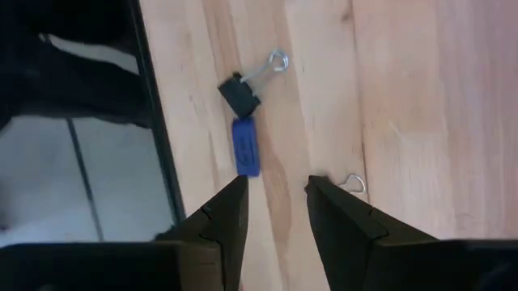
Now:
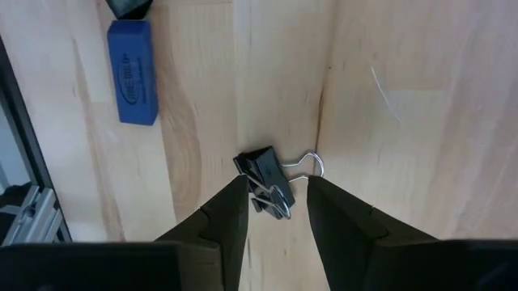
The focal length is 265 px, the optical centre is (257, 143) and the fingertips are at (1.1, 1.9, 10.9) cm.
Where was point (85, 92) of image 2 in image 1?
[214, 163]
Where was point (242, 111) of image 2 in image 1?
[313, 160]
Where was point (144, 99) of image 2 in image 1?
[253, 162]
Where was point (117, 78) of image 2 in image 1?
[237, 151]
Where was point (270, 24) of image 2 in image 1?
[324, 108]
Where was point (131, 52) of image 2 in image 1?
[245, 135]
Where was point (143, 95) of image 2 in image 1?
[252, 160]
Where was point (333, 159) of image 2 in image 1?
[378, 183]
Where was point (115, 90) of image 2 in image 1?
[235, 159]
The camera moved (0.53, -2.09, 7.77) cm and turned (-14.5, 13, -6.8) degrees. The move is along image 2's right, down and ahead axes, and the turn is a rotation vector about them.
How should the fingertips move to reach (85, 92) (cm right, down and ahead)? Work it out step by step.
Match in image 1: (214, 163)
Lens distortion: small
Without the rotation = (214, 163) rotated by (14.5, -13, 6.8) degrees = (149, 85)
Parallax in x = 149 − 85 = 64 px
Pixels from centre = 149 − 257 = -108 px
Depth = (focal length × move right − pixels from centre × move ahead) ÷ parallax = (265 × 0.53 − (-108) × 7.77) ÷ 64 = (140.45 − (-839.16)) ÷ 64 = 979.61 ÷ 64 = 15.3 cm
Right of the camera ≈ -10.1 cm
Down from the camera ≈ -3.0 cm
From the fingertips = (right, down, depth) − fingertips = (-10.1, -3.0, 15.3) − (1.1, 1.9, 10.9) = (-11.2, -4.9, 4.4) cm
Between the fingers? no
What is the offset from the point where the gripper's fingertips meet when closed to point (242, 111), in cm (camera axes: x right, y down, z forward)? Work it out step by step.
Match in image 1: (313, 160)
Lens distortion: small, but the shift is too small to rely on once the turn is undone
Estimated depth ≈ 12.6 cm
Right of the camera = (x − centre x) × depth ÷ focal length = (242 − 257) × 12.6 ÷ 265 = -0.7 cm
Down from the camera = (y − centre y) × depth ÷ focal length = (111 − 143) × 12.6 ÷ 265 = -1.5 cm
From the fingertips = (right, down, depth) − fingertips = (-0.7, -1.5, 12.6) − (1.1, 1.9, 10.9) = (-1.8, -3.4, 1.7) cm
Between the fingers? no
